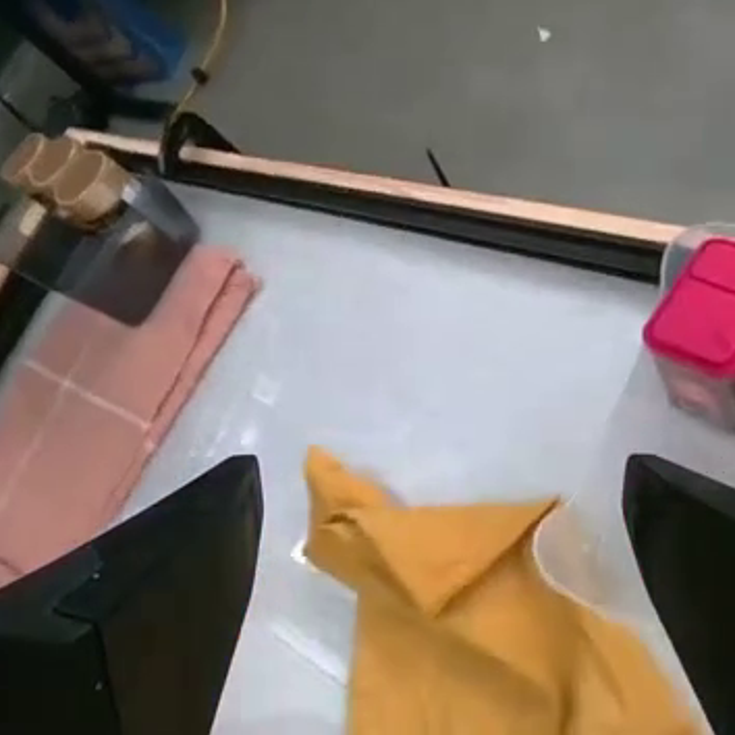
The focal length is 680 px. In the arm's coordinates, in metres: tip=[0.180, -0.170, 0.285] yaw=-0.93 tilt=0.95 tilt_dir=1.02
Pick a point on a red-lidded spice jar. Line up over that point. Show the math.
Red-lidded spice jar: at (709, 335)
Going straight down, the gripper lands at: (677, 654)
Error right in the picture ≈ 0.048 m
Error up in the picture ≈ 0.126 m
Picture right, in the arm's axes = (cos(yaw), sin(yaw)) = (cos(-0.93), sin(-0.93)) = (0.598, -0.802)
Picture up, in the arm's axes = (-sin(yaw), cos(yaw)) = (0.802, 0.598)
Move = error right × picture right + error up × picture up = 0.048 × (0.598, -0.802) + 0.126 × (0.802, 0.598) = (0.130, 0.037) m
Goal = tip + move = (0.180, -0.170) + (0.130, 0.037) = (0.310, -0.133) m
Length of the move = √(0.130² + 0.037²) = 0.135 m
Already lined up (within 0.02 m)? 0.135 ≥ 0.02, so no
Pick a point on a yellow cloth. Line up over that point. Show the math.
Yellow cloth: at (491, 659)
Going straight down, the gripper lands at: (677, 654)
Error right in the picture ≈ -0.092 m
Error up in the picture ≈ 0.000 m
Picture right, in the arm's axes = (cos(yaw), sin(yaw)) = (cos(-0.93), sin(-0.93)) = (0.598, -0.802)
Picture up, in the arm's axes = (-sin(yaw), cos(yaw)) = (0.802, 0.598)
Move = error right × picture right + error up × picture up = -0.092 × (0.598, -0.802) + 0.000 × (0.802, 0.598) = (-0.055, 0.074) m
Goal = tip + move = (0.180, -0.170) + (-0.055, 0.074) = (0.125, -0.096) m
Length of the move = √((-0.055)² + 0.074²) = 0.092 m
Already lined up (within 0.02 m)? 0.092 ≥ 0.02, so no
